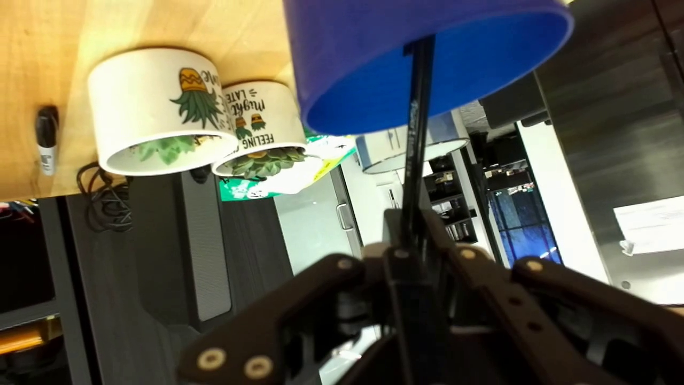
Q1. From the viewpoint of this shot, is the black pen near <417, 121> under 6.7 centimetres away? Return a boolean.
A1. False

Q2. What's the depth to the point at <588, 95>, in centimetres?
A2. 217.7

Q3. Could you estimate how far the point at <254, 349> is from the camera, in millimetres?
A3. 85

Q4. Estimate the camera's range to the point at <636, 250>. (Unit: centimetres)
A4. 179.1

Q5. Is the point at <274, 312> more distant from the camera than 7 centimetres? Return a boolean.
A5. True

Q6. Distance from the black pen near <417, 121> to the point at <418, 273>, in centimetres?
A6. 5.4

